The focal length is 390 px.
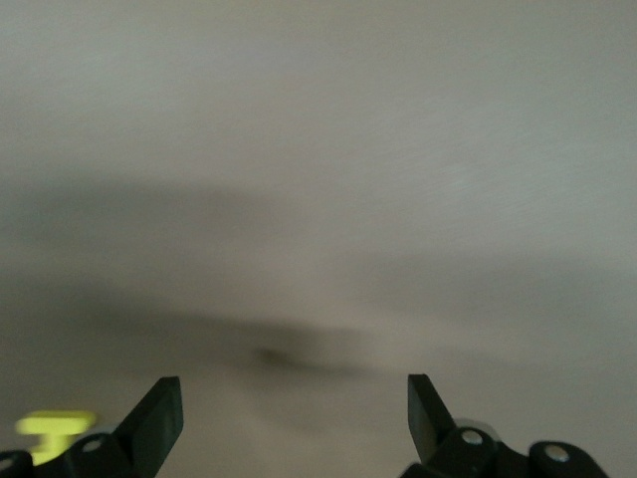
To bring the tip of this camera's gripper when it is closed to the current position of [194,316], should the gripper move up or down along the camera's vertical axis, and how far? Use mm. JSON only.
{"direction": "up", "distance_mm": 20}

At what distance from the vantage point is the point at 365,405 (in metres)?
0.21

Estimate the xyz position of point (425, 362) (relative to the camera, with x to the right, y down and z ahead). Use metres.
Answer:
(0.058, 0.068, 0.213)

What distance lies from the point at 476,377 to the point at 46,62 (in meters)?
0.28

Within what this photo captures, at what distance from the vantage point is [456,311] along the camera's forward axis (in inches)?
8.26

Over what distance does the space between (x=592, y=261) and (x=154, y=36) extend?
10.08 inches

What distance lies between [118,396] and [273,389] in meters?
0.08

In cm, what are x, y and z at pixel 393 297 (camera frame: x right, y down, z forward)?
(3.9, 3.0, 20.7)

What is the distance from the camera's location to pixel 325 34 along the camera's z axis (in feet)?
0.62

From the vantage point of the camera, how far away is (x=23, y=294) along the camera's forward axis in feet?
0.65

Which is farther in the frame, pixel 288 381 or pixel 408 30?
pixel 288 381

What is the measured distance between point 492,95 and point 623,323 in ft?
0.49

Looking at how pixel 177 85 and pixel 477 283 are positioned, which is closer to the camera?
pixel 177 85

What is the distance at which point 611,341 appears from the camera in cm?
21.6

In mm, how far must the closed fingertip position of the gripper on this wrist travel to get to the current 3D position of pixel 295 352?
45

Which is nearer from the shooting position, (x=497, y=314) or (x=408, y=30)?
(x=408, y=30)

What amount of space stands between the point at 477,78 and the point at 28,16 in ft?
0.72

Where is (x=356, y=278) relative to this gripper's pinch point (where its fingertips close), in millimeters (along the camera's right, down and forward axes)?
(30, -40, 41)

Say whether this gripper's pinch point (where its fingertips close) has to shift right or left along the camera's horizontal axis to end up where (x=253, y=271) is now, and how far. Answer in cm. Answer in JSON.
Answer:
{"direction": "left", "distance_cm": 2.4}

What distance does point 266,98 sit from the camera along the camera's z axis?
0.626 ft

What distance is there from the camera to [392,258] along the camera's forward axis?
204 millimetres

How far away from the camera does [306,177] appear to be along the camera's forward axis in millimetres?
197

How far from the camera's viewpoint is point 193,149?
19.3cm

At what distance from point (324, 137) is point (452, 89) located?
69mm

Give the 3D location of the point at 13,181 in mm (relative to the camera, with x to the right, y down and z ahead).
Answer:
(-154, -29, 191)
